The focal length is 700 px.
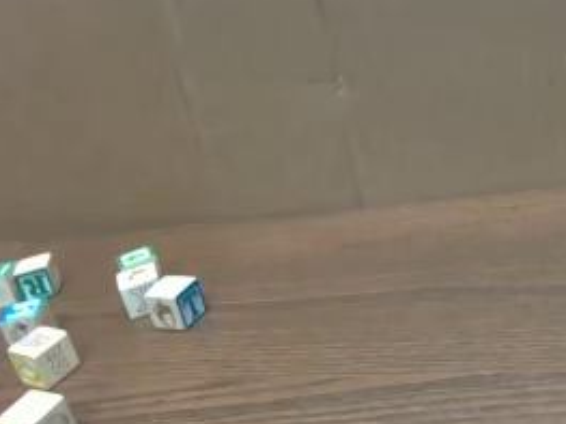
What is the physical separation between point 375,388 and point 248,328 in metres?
0.127

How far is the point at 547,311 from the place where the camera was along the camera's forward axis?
42.9 centimetres

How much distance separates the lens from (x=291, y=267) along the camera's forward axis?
57.1cm

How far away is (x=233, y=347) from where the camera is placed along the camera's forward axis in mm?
481

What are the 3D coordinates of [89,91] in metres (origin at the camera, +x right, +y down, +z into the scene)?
(-0.187, -0.117, 0.701)

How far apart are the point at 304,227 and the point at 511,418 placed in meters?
0.322

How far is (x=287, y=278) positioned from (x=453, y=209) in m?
0.159

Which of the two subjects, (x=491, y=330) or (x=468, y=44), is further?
(x=468, y=44)

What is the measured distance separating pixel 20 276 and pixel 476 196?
40.5cm

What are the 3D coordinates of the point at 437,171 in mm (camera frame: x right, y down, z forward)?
(139, -36, 615)

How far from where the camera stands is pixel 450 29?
1.836 feet

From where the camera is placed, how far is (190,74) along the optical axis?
0.652 meters

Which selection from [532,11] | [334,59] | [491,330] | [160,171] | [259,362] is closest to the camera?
[491,330]

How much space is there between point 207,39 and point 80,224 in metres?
0.273

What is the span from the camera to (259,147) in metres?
0.661

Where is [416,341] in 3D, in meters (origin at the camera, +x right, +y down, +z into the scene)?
(0.085, 0.082, 0.435)

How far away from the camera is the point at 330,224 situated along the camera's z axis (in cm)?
63.0

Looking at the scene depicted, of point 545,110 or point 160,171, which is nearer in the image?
point 545,110

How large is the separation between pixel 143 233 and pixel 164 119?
12.4cm

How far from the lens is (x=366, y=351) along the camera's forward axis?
0.439 meters

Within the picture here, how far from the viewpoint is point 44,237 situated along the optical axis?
81.1 cm

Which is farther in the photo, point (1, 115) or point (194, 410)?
point (1, 115)

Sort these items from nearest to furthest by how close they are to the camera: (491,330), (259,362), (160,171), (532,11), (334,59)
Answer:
(491,330)
(259,362)
(532,11)
(334,59)
(160,171)
